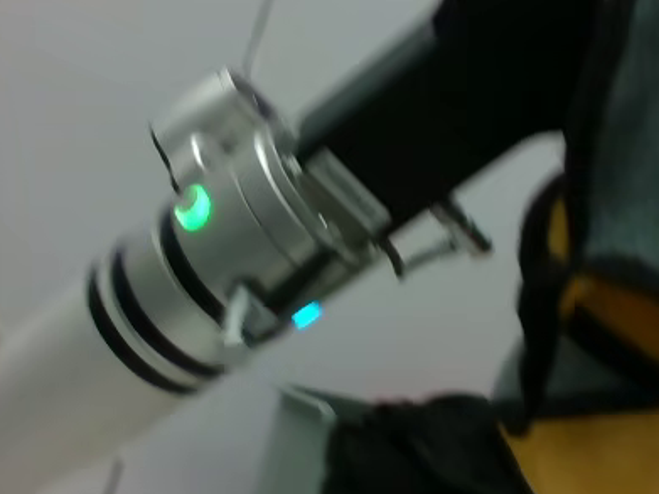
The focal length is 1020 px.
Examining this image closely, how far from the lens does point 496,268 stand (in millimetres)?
779

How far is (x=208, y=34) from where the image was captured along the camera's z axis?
0.715 m

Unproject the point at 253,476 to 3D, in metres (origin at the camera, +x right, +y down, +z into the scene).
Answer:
(-0.054, 0.162, 0.720)

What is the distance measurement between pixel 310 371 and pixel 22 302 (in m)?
0.204

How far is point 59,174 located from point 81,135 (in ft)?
0.098

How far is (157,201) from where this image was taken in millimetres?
711

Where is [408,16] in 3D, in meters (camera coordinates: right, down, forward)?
(0.058, -0.168, 0.749)

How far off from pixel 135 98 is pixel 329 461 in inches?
12.60

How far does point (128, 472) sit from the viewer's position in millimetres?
700

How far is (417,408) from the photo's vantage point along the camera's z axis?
522mm

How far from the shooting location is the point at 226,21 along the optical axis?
717 millimetres

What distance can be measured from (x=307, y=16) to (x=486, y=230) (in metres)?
0.207

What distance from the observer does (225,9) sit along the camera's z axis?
71.6 centimetres

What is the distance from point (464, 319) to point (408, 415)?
270 millimetres

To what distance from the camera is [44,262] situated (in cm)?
69.6

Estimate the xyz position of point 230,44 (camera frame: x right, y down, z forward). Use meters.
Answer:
(-0.069, -0.140, 0.719)

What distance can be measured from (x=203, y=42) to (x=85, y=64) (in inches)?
3.16

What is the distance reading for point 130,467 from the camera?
700 millimetres
